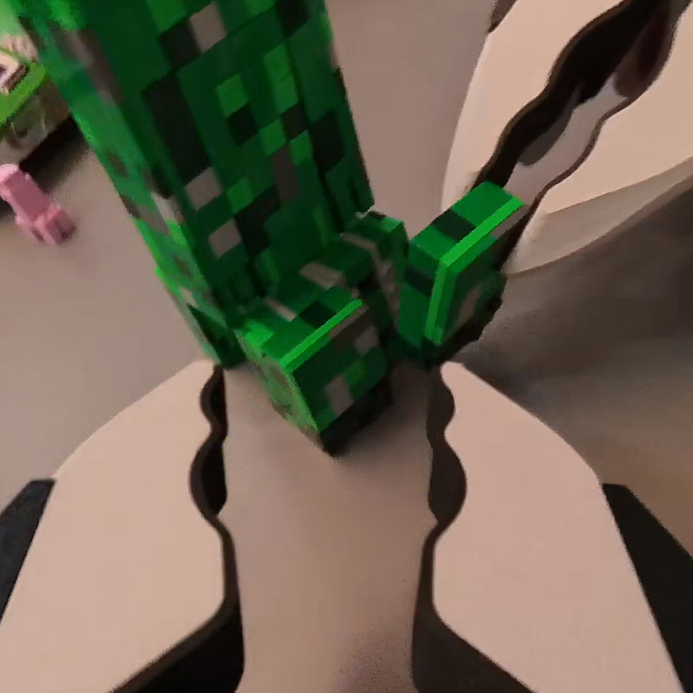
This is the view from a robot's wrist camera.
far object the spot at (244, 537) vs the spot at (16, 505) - the spot at (244, 537)
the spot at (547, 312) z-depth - 232 mm
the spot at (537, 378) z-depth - 213 mm
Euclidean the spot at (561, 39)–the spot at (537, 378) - 102 mm
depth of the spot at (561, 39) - 171 mm
